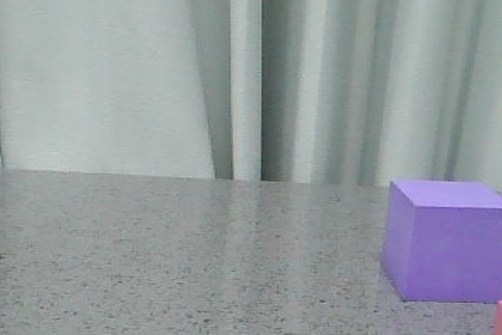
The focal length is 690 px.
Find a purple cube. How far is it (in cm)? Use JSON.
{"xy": [449, 228], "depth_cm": 39.9}
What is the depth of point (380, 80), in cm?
67.2
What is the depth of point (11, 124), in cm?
64.1
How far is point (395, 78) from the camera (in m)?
0.657
